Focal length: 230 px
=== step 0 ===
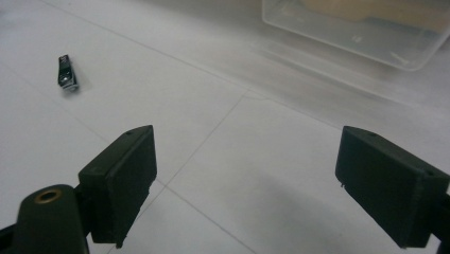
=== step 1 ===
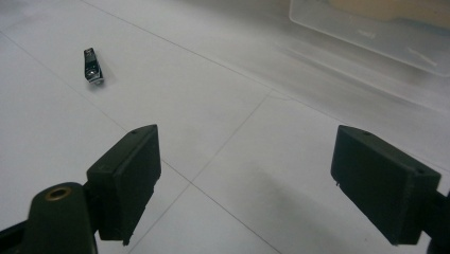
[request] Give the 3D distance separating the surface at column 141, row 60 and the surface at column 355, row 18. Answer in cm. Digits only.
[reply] 20.4
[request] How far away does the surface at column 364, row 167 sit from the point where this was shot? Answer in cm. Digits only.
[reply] 7.9
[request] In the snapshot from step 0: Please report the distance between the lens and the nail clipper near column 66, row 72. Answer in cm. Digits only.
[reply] 19.3
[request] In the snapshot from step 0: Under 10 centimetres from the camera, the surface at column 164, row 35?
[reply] No
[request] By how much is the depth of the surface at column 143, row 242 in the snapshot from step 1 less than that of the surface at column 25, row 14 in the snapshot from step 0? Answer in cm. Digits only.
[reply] 15.6
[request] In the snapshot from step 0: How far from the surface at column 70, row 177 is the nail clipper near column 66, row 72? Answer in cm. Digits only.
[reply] 9.6
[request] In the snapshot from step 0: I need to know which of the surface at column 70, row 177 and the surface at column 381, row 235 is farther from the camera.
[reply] surface at column 70, row 177
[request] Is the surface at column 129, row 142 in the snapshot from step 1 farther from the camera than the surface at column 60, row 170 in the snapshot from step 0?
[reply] No
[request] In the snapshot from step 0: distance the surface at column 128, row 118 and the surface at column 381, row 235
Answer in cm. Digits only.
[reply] 17.4
